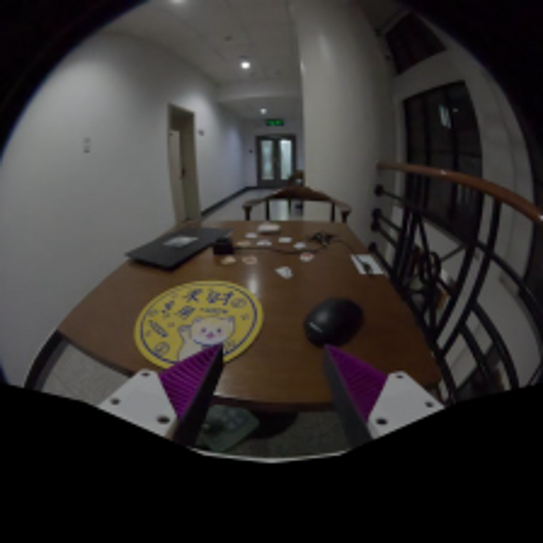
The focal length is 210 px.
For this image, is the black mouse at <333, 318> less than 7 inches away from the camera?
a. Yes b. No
b
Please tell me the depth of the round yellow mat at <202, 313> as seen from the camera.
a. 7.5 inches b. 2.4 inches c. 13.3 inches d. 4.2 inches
c
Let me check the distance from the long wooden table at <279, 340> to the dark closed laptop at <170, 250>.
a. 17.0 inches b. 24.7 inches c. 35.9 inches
a
